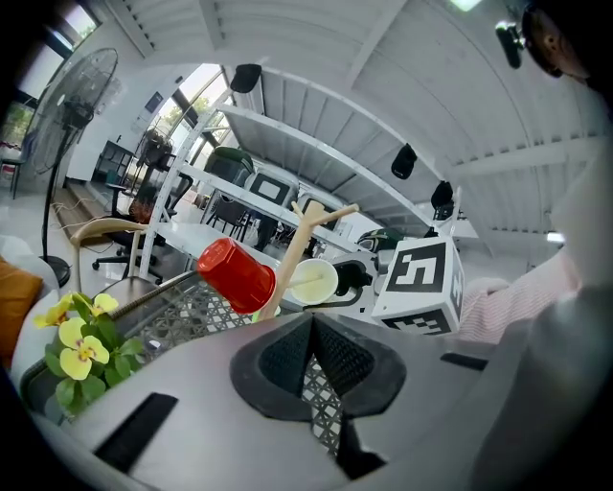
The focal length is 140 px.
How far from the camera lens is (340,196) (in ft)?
4.260

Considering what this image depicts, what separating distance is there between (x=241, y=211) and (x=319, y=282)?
1955mm

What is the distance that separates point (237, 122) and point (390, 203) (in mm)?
1177

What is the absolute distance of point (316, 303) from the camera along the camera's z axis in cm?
18.6

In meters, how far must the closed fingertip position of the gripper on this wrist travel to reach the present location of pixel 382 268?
0.087

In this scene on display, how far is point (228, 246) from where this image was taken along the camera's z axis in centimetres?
13.4

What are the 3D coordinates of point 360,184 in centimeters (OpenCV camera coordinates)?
(34.4, -39.7, 90.9)

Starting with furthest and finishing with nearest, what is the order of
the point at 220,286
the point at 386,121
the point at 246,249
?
the point at 386,121, the point at 246,249, the point at 220,286

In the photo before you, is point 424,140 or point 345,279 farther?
point 424,140

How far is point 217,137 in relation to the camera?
4.185m

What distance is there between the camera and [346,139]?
1062mm

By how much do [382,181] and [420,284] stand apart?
85.2cm

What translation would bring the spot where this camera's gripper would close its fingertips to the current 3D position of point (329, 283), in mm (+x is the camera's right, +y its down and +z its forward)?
(20, 5, 94)

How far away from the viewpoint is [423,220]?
854 mm

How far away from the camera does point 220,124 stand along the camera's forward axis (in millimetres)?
3898

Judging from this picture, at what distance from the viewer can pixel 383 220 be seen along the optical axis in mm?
1340

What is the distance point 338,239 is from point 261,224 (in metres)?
1.811

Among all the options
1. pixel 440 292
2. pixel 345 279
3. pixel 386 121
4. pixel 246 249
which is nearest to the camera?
pixel 440 292

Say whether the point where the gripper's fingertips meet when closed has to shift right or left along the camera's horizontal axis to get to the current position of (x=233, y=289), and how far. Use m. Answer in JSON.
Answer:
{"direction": "left", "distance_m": 0.088}

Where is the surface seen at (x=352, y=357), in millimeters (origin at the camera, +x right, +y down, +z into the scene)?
(23, 62, 65)

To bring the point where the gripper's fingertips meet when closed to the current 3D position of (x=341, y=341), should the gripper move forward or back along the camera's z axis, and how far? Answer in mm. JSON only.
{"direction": "back", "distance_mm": 35}

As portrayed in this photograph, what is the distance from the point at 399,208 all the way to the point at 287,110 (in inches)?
47.48

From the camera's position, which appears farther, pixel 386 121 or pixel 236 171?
pixel 386 121

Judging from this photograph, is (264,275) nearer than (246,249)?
Yes

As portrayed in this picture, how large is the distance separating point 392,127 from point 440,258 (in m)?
1.983

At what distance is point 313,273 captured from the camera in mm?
217

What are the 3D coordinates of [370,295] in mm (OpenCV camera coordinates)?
(71, 62, 157)
